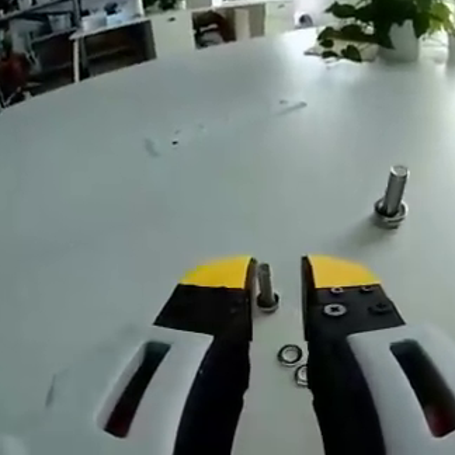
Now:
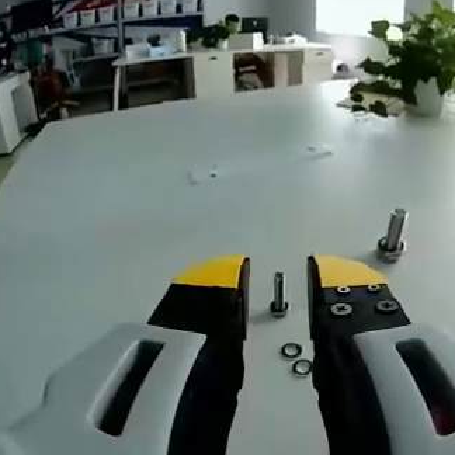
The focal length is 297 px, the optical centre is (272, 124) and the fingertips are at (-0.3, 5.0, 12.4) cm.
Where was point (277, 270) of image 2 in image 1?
[262, 261]
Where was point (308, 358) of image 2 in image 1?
[306, 362]
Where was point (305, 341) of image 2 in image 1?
[301, 343]
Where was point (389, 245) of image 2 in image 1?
[388, 209]
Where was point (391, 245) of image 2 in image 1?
[390, 209]
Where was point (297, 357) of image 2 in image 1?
[297, 363]
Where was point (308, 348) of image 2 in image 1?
[304, 351]
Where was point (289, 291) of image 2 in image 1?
[278, 285]
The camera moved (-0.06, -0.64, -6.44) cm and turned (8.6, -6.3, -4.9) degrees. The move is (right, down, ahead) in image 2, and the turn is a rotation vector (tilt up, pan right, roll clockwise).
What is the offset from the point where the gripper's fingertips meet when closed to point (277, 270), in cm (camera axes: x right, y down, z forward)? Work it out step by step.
Same point in image 1: (262, 261)
Lens distortion: too large to triangulate
Estimated depth ≈ 32.5 cm
Right of the camera ≈ 0.5 cm
Down from the camera ≈ 17.5 cm
From the fingertips = (right, down, depth) - fingertips = (0.5, 17.5, 32.5) - (-0.3, 5.0, 12.4) = (0.8, 12.5, 20.1) cm
Between the fingers? no
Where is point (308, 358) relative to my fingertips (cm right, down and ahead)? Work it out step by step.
Same point in image 1: (306, 362)
Lens distortion: large, but it mostly cancels out here
Corrected for the turn = (306, 362) rotated by (-8.6, 6.3, 4.9) degrees = (321, 455)
Parallax in y = 455 - 358 = 97 px
Pixels from centre = 455 - 124 = 331 px
Depth = (focal length * move down - pixels from centre * move ahead) / parallax = (297 * (-0.64) - 331 * (-6.44)) / 97 = (-190.08 - (-2131.64)) / 97 = 1941.56 / 97 = 20.0 cm
Right of the camera ≈ 3.1 cm
Down from the camera ≈ 20.7 cm
From the fingertips = (right, down, depth) - fingertips = (3.1, 20.7, 20.0) - (-0.3, 5.0, 12.4) = (3.4, 15.7, 7.6) cm
Between the fingers? no
